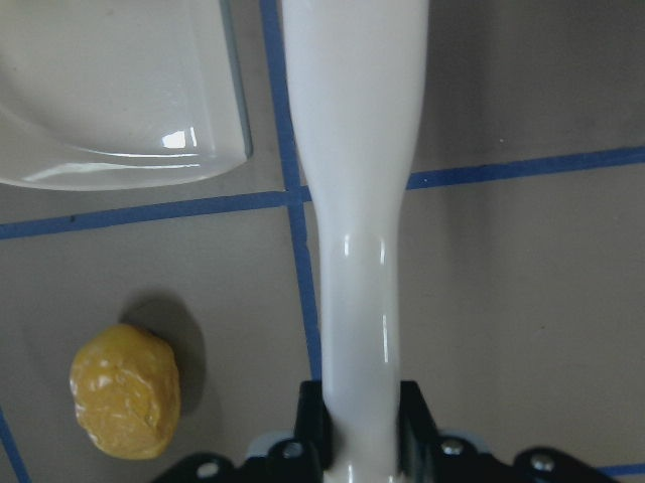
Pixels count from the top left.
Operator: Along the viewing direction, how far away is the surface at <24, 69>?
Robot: 26.0 centimeters.
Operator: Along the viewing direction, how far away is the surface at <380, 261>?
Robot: 13.8 centimeters.
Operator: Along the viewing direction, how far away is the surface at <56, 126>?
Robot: 27.1 centimeters.
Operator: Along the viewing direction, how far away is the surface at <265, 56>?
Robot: 25.8 centimeters.
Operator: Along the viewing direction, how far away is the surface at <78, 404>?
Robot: 27.9 centimeters.
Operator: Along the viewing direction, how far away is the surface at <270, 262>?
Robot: 29.9 centimeters.
